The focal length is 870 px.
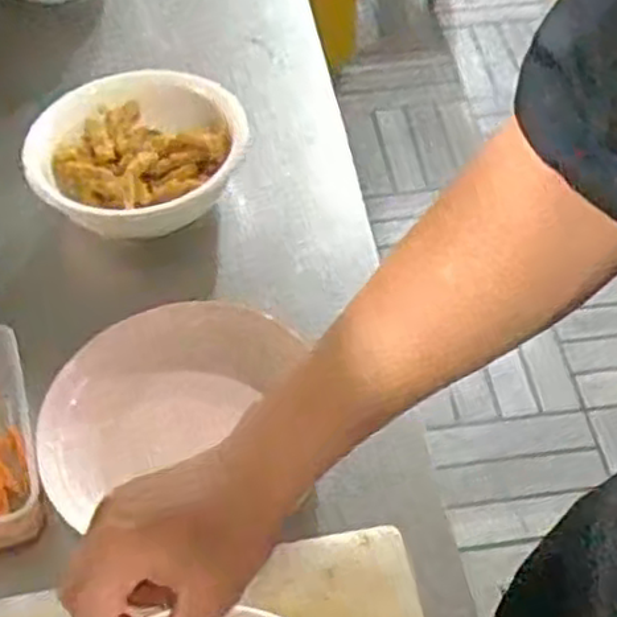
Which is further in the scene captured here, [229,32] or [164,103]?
[229,32]

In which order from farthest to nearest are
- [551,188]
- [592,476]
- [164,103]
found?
[164,103], [592,476], [551,188]

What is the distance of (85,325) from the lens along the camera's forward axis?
0.92m

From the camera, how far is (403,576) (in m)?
0.59

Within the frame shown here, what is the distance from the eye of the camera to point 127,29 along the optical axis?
3.932 ft

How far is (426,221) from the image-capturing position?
0.44 metres

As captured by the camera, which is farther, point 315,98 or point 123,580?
point 315,98

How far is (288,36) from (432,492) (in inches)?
24.58

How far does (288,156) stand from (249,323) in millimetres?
227

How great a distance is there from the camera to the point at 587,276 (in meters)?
0.43

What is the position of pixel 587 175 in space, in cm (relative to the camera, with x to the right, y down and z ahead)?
(12.6, -6.0, 39.8)

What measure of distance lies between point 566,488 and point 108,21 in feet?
2.84

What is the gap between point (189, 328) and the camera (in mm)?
728

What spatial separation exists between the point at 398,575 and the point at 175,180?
0.42 m

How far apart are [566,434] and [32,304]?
540 mm

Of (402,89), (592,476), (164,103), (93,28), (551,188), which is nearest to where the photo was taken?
(551,188)

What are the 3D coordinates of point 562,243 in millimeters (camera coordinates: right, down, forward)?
(121, -31, 419)

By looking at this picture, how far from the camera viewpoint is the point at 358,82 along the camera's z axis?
2.24 metres

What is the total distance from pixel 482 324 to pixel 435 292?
0.03 meters

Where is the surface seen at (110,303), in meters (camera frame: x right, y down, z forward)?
(-0.212, -0.006, 0.933)

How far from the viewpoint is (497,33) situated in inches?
96.02

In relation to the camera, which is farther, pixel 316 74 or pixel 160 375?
pixel 316 74

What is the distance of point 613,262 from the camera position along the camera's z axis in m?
0.43
